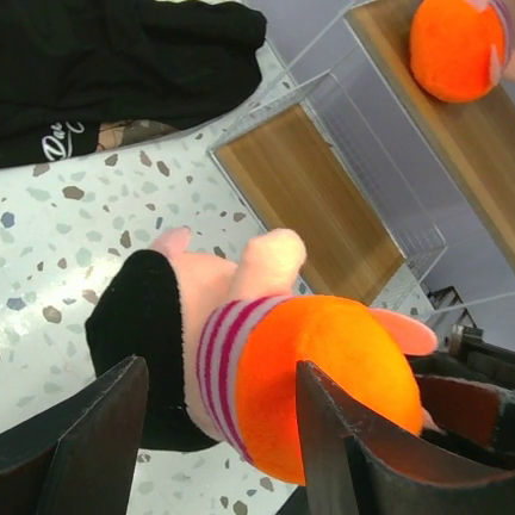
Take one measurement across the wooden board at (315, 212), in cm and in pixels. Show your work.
True size ~ 28.5 cm
Opposite edges: (256, 128), (374, 297)
Apparent size = sqrt((374 - 256)**2 + (297 - 128)**2) = 206 px
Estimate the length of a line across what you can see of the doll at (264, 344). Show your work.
True size ~ 8.9 cm
Opposite edges: (239, 451), (292, 231)
Apparent size = sqrt((292 - 239)**2 + (451 - 231)**2) = 226 px
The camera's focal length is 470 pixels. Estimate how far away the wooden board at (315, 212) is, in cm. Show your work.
Depth = focal length * true size / apparent size = 470 * 28.5 / 206 = 65.0 cm
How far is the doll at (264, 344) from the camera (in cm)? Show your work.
Depth = focal length * true size / apparent size = 470 * 8.9 / 226 = 18.5 cm
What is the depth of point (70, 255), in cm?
45.9
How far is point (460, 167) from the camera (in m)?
0.41
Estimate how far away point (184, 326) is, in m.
0.20
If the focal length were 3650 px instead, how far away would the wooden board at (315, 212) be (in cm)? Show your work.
Depth = focal length * true size / apparent size = 3650 * 28.5 / 206 = 505.0 cm
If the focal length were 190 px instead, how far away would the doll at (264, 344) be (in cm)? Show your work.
Depth = focal length * true size / apparent size = 190 * 8.9 / 226 = 7.5 cm
